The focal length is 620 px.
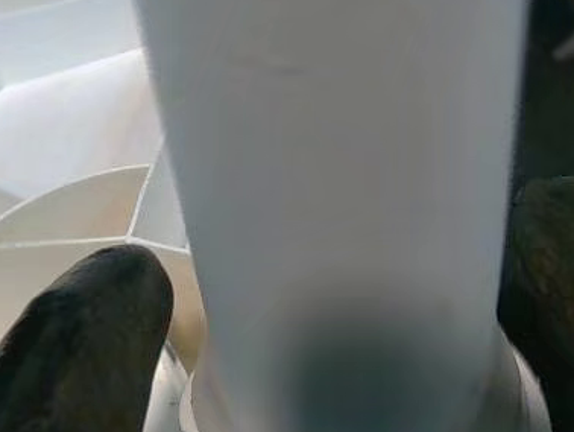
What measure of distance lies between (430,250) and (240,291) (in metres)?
0.02

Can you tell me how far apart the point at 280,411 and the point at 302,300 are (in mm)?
19

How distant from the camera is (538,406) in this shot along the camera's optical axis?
0.10 m

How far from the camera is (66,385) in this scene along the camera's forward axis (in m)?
0.07

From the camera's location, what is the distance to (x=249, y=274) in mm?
76

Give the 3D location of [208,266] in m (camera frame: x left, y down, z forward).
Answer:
(0.010, 0.007, 0.083)

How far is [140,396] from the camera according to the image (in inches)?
3.22

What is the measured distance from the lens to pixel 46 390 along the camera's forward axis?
65 mm

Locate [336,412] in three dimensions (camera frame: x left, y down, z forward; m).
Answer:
(-0.006, 0.025, 0.081)

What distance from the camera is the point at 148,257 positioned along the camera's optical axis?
0.10 meters

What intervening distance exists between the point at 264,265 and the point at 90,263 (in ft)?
0.11

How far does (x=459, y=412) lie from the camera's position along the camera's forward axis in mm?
85

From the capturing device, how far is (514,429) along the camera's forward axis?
3.60 inches

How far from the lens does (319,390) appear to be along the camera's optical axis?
8.0cm

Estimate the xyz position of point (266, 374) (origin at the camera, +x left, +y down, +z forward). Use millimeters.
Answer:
(3, 20, 82)

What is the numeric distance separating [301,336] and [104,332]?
0.02 m
